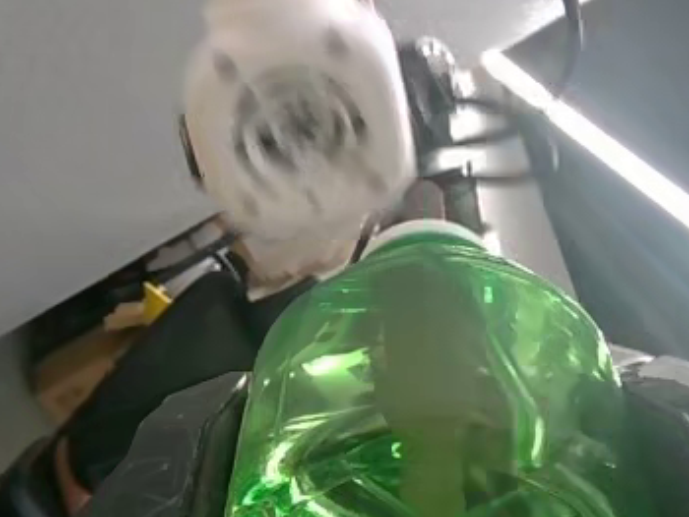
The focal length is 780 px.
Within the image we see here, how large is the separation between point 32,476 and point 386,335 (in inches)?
34.55

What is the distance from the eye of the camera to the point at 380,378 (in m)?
0.076

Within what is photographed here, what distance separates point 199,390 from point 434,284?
30 millimetres

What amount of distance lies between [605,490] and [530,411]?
0.011 metres

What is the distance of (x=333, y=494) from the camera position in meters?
0.075

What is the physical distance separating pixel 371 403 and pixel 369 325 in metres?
0.012

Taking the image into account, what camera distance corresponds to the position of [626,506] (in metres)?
0.073

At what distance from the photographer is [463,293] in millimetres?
85

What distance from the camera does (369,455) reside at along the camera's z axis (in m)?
0.073

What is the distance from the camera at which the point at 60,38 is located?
653 millimetres

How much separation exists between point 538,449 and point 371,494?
0.055ft

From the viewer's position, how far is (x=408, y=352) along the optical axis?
0.078 meters

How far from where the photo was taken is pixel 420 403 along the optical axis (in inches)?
2.81

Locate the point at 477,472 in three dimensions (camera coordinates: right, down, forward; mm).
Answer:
(12, 20, 72)

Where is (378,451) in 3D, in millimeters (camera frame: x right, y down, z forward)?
(3, 18, 73)

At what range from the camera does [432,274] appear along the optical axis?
0.292 ft

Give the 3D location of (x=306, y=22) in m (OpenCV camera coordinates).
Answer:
(-0.008, -0.050, 0.172)
